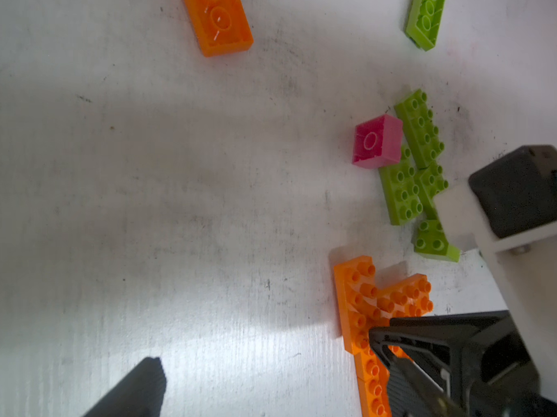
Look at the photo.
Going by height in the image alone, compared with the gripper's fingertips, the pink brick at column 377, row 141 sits higher.
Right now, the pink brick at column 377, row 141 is 6.8 inches from the gripper tips.
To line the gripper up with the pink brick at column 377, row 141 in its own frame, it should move 3.0 inches to the right and 1.6 inches up.
